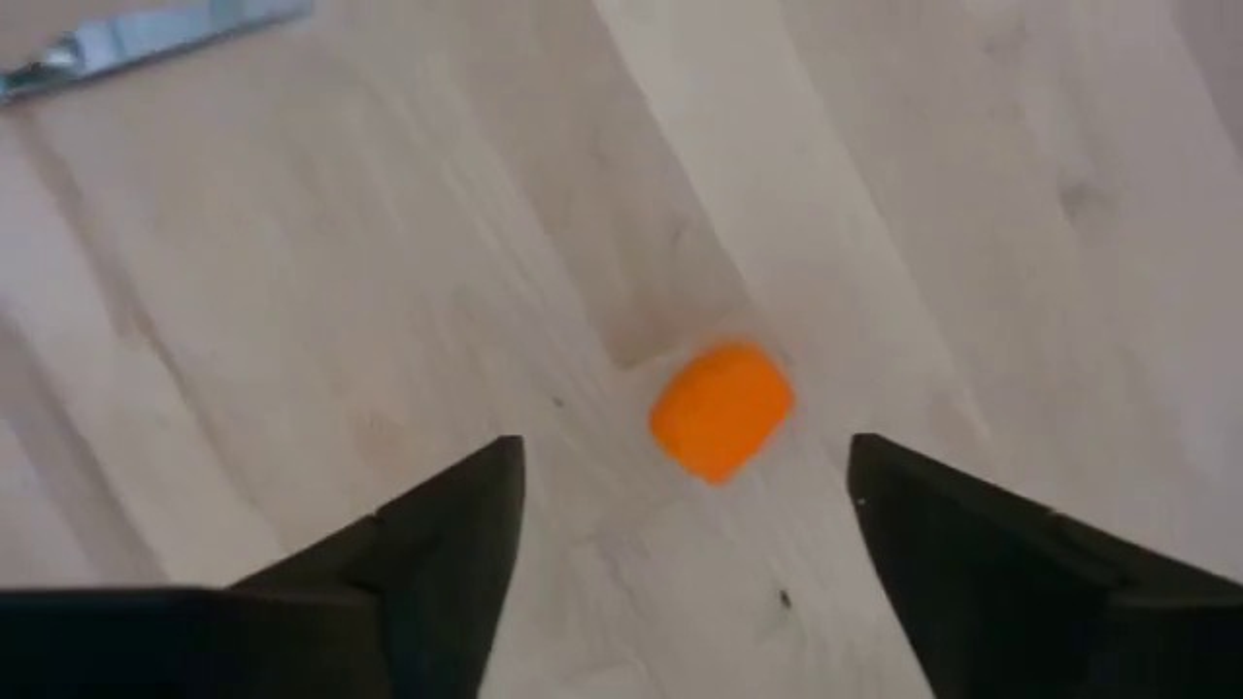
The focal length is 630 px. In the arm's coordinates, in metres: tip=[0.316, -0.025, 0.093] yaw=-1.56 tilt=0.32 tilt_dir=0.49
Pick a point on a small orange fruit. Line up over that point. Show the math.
Small orange fruit: pixel (727, 400)
Going straight down, the gripper lands at: (700, 401)
Error right in the picture ≈ 0.008 m
Error up in the picture ≈ 0.001 m
Picture right, in the arm's axes = (cos(yaw), sin(yaw)) = (cos(-1.56), sin(-1.56)) = (0.011, -1.000)
Picture up, in the arm's axes = (-sin(yaw), cos(yaw)) = (1.000, 0.011)
Move = error right * picture right + error up * picture up = 0.008 * (0.011, -1.000) + 0.001 * (1.000, 0.011) = (0.001, -0.008) m
Target = tip + move = (0.316, -0.025) + (0.001, -0.008) = (0.317, -0.033) m
Distance to move = sqrt(0.001^2 + (-0.008)^2) = 0.008 m
Lined up already (within 0.02 m)? 0.008 < 0.02, so yes
